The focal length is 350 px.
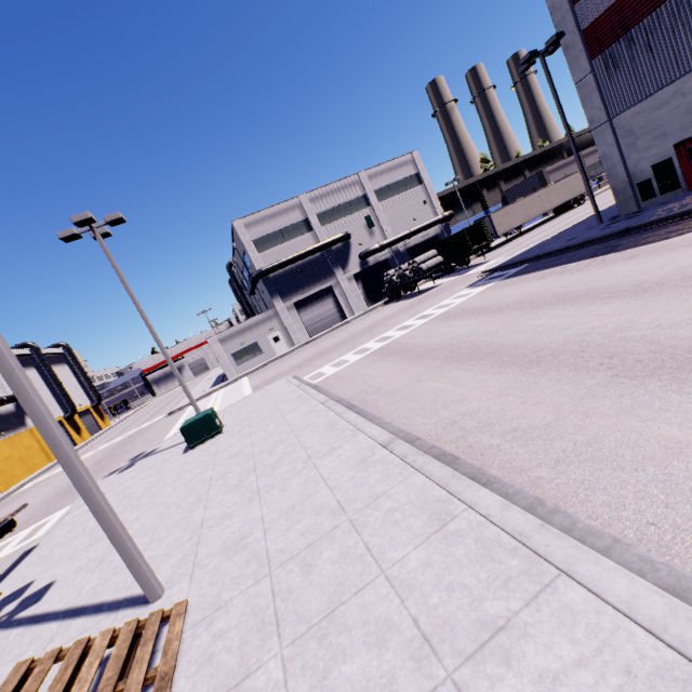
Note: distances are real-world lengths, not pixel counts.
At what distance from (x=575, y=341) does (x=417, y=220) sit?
130 feet

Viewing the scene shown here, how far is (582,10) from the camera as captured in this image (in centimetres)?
1694

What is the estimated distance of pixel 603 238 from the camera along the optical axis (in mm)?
16484

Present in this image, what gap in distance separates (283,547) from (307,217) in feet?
128

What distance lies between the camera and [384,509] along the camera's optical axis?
4.82 metres

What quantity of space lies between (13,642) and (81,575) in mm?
1377

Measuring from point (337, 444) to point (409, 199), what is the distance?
4211 centimetres

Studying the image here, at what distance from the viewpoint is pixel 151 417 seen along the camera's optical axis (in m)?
40.4

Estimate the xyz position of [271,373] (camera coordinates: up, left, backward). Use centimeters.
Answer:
(-219, 588, -2747)

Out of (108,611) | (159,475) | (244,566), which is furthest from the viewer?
(159,475)

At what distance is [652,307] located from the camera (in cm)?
750

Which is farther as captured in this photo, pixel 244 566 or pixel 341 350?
pixel 341 350

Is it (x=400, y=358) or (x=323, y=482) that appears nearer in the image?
(x=323, y=482)

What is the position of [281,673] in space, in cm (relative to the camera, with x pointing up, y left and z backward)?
(-308, 61, -326)

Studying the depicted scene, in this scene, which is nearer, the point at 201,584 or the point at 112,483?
the point at 201,584

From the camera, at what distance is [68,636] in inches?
217

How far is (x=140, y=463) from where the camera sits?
16188 mm

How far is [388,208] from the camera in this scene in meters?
42.7

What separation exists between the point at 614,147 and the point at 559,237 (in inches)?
222

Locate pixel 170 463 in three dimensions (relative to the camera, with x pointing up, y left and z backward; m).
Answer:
(-4.56, 6.83, -13.45)

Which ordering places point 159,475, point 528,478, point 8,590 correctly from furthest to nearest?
point 159,475 → point 8,590 → point 528,478

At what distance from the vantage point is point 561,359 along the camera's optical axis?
23.5 feet

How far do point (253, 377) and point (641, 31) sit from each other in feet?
102
